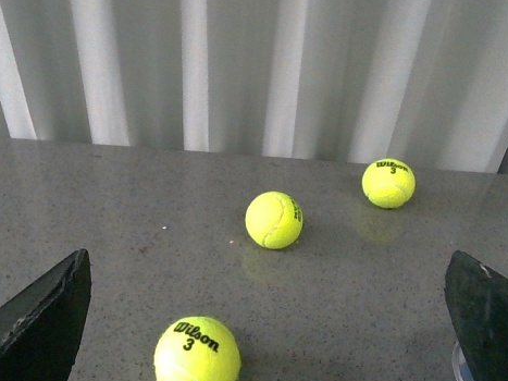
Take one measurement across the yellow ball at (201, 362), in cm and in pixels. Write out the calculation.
Real span ≈ 6.7 cm
Endpoints: (155, 362), (240, 362)
Span in the image = 240 - 155 = 85 px
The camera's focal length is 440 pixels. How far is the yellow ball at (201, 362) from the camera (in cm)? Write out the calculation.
Distance from the camera = focal length · real span / span in the image = 440 · 6.7 / 85 = 34.7 cm
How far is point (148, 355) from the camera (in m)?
0.38
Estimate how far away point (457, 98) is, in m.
0.66
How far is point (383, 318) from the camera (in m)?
0.43
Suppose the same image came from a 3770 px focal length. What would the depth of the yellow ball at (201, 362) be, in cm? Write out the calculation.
Distance from the camera = focal length · real span / span in the image = 3770 · 6.7 / 85 = 297.2 cm
